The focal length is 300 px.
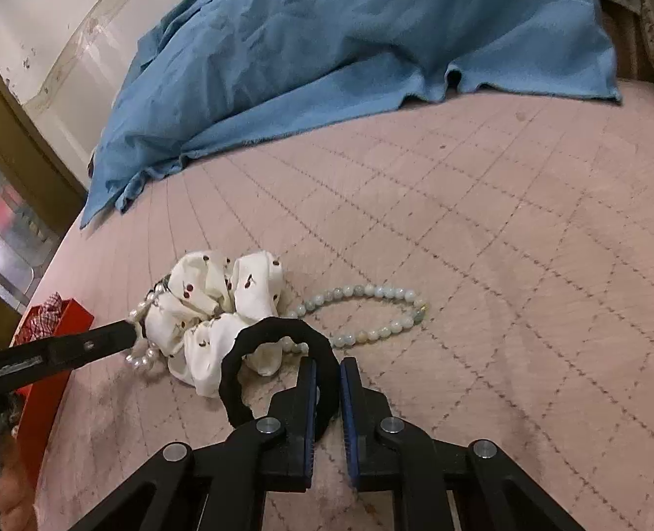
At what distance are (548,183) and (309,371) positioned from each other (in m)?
0.18

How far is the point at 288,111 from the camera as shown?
0.35 meters

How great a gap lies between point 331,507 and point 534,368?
0.320ft

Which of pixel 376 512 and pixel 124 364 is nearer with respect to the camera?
pixel 376 512

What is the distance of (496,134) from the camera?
0.649 feet

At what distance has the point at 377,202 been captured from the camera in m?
0.19

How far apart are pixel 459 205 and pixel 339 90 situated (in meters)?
0.25

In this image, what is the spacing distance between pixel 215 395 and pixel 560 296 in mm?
169

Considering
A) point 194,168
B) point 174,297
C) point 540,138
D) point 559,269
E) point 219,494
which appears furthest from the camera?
point 194,168

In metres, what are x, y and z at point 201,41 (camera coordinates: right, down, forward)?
(-0.182, -0.336, 0.325)

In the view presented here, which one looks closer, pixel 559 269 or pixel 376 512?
pixel 376 512

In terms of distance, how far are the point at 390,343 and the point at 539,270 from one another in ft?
0.27

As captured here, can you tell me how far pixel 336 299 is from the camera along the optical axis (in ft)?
0.52

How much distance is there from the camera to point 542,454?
72 millimetres

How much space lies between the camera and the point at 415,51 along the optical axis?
286mm

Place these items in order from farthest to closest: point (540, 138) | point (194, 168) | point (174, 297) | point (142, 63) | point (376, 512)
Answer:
point (142, 63) → point (194, 168) → point (540, 138) → point (174, 297) → point (376, 512)

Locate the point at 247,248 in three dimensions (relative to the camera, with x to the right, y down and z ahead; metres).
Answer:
(-0.058, -0.013, 0.216)

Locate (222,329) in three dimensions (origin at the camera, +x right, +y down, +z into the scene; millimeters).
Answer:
(-49, 30, 134)

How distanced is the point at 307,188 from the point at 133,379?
20.0 centimetres

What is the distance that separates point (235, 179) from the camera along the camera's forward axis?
309 mm

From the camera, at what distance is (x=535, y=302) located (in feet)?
0.36

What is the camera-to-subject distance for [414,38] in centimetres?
26.8

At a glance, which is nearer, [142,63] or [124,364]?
[124,364]
